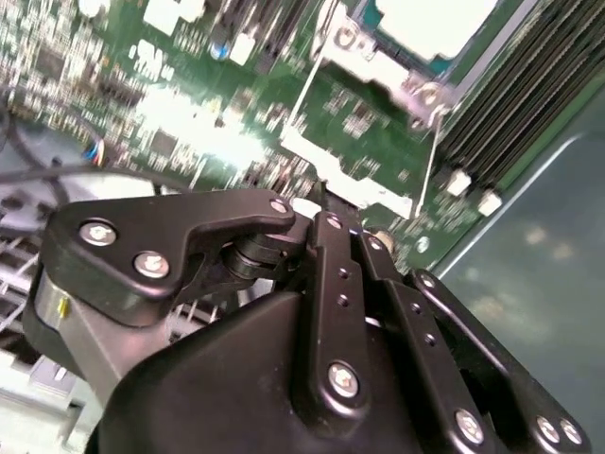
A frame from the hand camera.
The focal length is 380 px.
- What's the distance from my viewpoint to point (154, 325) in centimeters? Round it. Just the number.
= 7
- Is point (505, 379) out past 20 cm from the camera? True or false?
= False
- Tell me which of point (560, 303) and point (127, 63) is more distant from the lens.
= point (560, 303)
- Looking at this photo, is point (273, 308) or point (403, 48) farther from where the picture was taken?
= point (403, 48)
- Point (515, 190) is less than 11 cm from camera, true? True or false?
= False
